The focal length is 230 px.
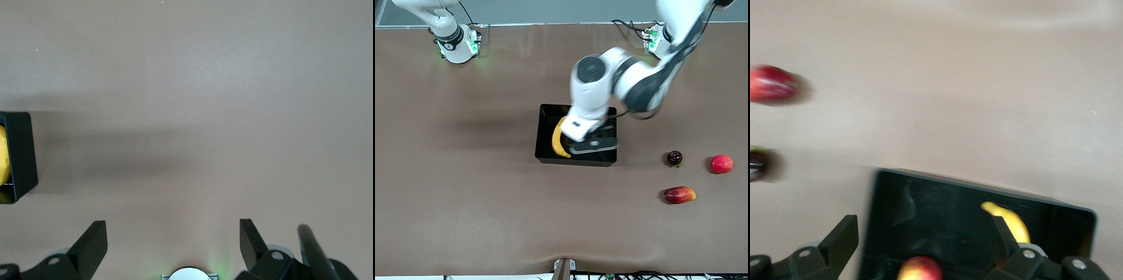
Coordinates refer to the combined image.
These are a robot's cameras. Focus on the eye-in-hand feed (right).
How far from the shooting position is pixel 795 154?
438 millimetres

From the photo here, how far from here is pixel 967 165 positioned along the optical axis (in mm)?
416

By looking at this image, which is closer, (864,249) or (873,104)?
(864,249)

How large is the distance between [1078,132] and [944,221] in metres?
0.292

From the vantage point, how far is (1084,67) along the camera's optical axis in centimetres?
40.5

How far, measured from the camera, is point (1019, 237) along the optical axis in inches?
10.81

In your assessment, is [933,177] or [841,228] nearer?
[841,228]

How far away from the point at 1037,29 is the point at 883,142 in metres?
0.353

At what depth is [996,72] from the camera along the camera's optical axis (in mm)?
415

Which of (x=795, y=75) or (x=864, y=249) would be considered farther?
(x=795, y=75)

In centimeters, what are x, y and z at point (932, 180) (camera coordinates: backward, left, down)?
(-41.6, 1.0, 7.0)

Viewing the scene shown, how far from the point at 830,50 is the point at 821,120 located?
5.50 inches

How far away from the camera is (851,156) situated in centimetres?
43.1

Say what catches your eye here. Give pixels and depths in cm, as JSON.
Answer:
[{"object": "box", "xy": [925, 204], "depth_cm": 41.7}, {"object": "apple", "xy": [919, 271], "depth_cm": 36.0}]

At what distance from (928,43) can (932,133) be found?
170mm

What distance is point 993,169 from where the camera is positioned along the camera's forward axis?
412mm

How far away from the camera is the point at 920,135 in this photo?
42.2cm

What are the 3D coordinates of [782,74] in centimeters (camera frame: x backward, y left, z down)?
(-40.3, 28.1, -12.3)
